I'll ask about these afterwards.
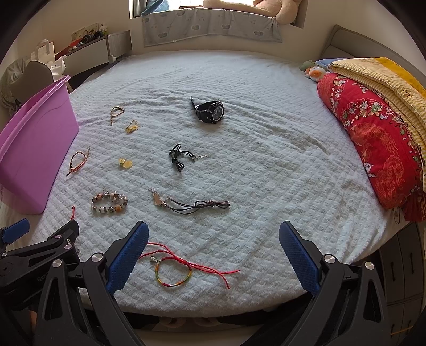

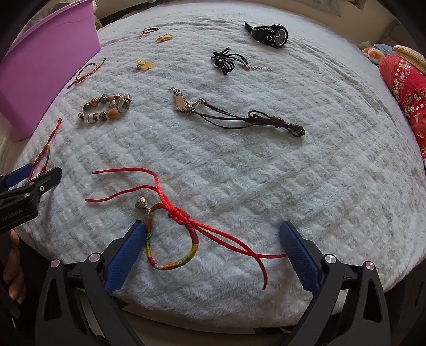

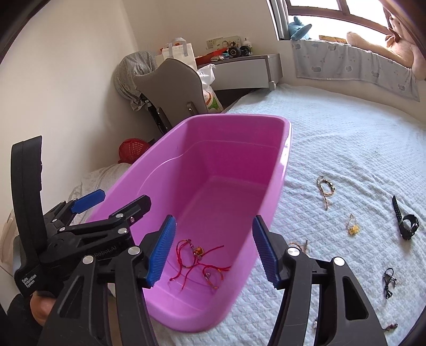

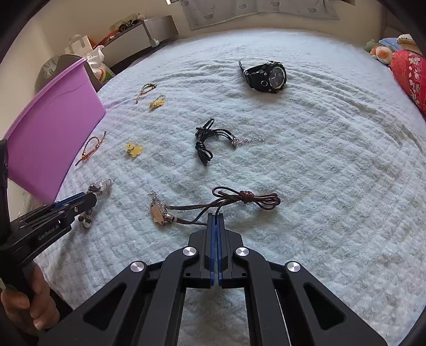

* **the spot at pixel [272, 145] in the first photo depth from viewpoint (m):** 0.359
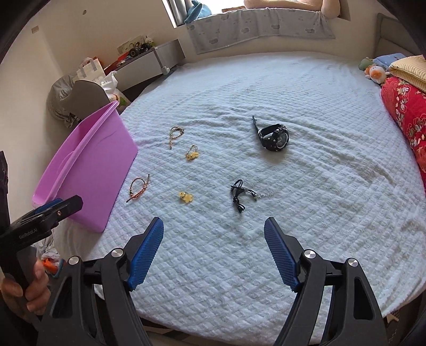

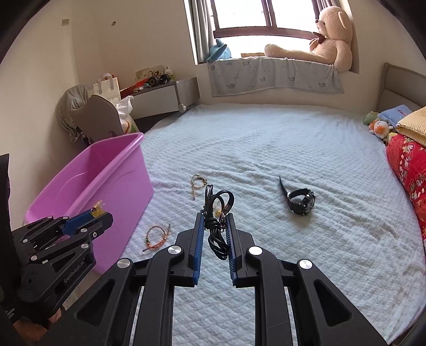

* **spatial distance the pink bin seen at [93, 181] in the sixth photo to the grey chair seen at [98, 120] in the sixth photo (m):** 0.807
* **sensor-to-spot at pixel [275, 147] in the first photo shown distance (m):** 0.356
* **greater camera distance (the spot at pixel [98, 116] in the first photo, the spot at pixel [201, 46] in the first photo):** spot at pixel [201, 46] in the first photo
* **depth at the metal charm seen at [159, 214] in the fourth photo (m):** 0.147
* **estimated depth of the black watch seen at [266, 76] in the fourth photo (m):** 0.198
